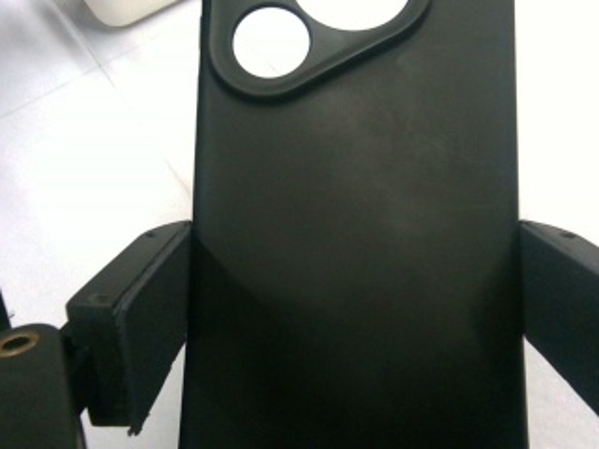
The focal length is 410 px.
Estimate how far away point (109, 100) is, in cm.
27.5
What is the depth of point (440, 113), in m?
0.080
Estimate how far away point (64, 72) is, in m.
0.294
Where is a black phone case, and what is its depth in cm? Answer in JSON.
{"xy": [354, 337], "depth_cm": 7.6}
